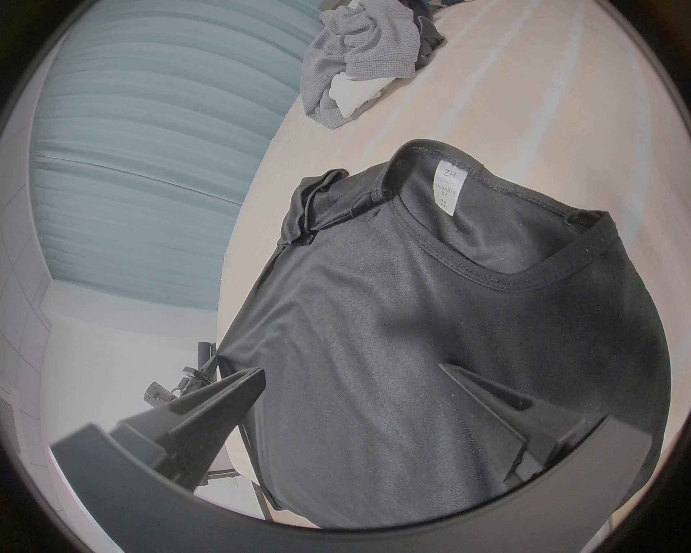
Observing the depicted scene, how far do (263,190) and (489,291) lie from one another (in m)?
0.700

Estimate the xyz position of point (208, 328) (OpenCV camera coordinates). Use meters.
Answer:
(-1.772, 0.670, 2.040)

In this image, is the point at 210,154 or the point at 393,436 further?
the point at 210,154

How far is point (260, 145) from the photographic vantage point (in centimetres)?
112.4

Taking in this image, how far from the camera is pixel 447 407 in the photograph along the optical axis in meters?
0.085

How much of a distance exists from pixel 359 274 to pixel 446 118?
0.156 meters

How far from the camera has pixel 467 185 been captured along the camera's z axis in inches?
3.84

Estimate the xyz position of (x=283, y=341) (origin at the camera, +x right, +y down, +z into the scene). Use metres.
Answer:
(-0.084, 0.089, 0.240)

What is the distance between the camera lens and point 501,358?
0.243 feet

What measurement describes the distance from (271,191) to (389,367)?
0.542m

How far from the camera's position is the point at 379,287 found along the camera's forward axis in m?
0.142

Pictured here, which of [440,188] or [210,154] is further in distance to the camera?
[210,154]

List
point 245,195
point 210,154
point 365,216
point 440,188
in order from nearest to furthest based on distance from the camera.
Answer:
point 440,188, point 365,216, point 210,154, point 245,195

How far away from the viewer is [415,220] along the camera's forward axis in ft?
0.408

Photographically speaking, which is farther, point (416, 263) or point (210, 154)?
point (210, 154)

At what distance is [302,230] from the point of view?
22.7cm

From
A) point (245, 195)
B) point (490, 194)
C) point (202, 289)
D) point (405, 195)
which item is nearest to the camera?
point (490, 194)

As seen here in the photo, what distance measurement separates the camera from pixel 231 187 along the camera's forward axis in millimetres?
1272

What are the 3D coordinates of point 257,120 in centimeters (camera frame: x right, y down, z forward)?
(-60.4, -108.1, 98.4)

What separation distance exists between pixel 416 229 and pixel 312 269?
134 millimetres

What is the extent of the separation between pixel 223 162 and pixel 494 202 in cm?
163.3

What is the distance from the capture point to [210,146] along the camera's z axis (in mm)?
976

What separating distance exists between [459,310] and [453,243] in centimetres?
4.0
